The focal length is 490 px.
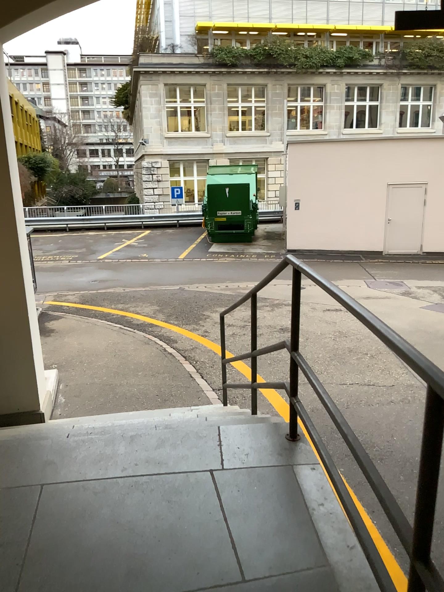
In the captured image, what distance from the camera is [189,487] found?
7.05 ft

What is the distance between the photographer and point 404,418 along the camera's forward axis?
15.1ft

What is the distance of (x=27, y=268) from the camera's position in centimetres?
424

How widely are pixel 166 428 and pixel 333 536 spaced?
1.11m

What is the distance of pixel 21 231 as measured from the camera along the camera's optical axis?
13.5 ft

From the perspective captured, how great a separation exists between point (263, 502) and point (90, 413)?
8.05 ft

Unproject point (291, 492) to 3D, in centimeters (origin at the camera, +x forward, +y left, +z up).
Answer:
(211, -30, -87)

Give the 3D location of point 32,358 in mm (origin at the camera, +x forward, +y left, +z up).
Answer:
(4281, 1645, -601)

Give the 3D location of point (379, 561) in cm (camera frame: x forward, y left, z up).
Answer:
(150, -48, -83)

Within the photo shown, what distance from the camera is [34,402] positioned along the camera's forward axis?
4.32 meters

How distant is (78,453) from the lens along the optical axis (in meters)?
2.42

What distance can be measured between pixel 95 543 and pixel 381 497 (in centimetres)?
114

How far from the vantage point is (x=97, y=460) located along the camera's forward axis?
2.36 m

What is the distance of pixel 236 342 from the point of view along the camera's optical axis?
15.9 ft

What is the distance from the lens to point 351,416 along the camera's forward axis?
457cm

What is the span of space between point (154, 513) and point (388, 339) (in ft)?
4.33

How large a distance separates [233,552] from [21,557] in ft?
2.52
